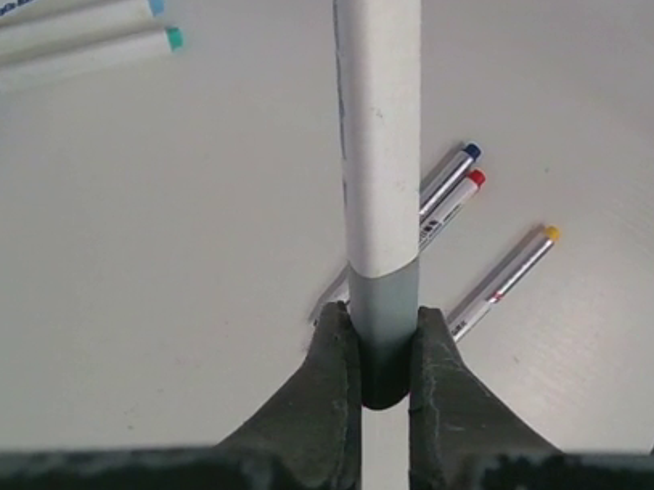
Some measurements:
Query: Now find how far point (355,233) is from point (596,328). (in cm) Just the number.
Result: 31.9
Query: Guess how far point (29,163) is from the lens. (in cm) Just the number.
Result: 35.9
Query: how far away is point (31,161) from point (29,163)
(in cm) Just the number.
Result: 0.1
